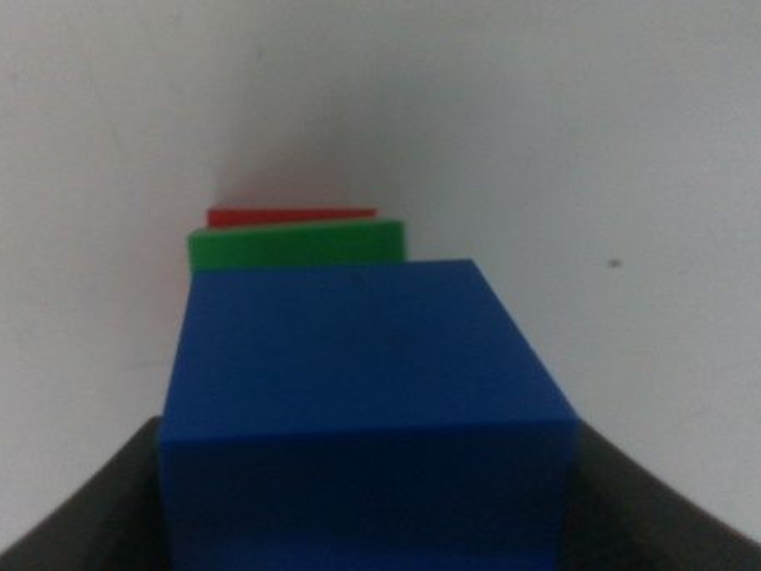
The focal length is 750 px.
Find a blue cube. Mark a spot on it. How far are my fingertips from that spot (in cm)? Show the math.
Where the fingertips would meet: pixel (357, 468), depth ~ 11.9 cm
Blue cube: pixel (368, 430), depth ~ 10.6 cm
Forward = object depth - fingertip depth = 10.6 - 11.9 = -1.3 cm
Right of the fingertips ~ 0.1 cm
Down from the fingertips ~ -0.9 cm
Distance = sqrt(forward**2 + right**2 + down**2) = sqrt((-1.3)**2 + 0.1**2 + (-0.9)**2) = 1.6 cm
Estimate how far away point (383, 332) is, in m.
0.130
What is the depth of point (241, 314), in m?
0.140
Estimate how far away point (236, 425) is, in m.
0.107
